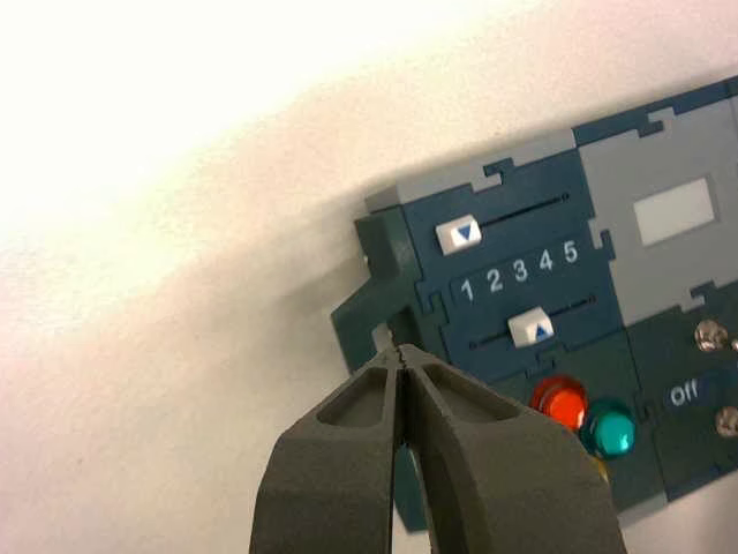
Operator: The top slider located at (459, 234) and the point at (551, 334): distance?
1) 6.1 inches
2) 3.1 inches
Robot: 2) 3.1 inches
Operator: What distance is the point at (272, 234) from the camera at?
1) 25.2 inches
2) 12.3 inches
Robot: 2) 12.3 inches
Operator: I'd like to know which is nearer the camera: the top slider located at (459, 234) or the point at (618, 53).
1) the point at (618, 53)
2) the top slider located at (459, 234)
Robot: 2) the top slider located at (459, 234)
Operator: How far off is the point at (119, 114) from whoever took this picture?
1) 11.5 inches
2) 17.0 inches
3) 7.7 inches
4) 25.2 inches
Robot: 1) 11.5 inches
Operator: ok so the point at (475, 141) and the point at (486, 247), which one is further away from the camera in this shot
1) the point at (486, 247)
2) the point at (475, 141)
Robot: 2) the point at (475, 141)
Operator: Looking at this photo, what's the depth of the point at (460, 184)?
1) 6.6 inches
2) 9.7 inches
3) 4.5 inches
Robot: 2) 9.7 inches
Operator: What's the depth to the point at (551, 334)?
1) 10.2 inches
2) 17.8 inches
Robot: 1) 10.2 inches
